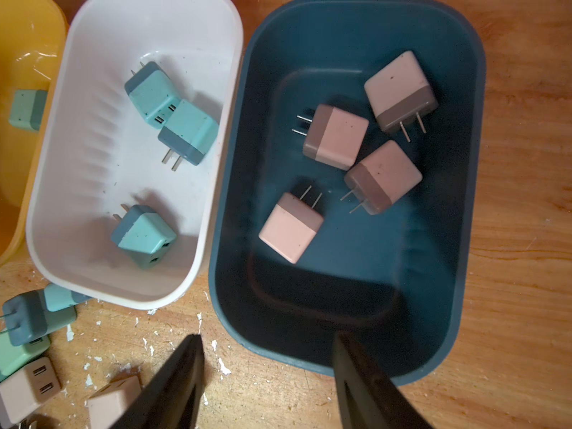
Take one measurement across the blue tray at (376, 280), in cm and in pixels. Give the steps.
Real span ≈ 16.5 cm
Edges: (225, 169), (473, 200)
Span in the image = √((473 − 225)² + (200 − 169)²) = 250 px
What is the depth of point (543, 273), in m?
0.197
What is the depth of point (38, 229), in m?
0.208
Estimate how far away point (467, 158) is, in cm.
15.3
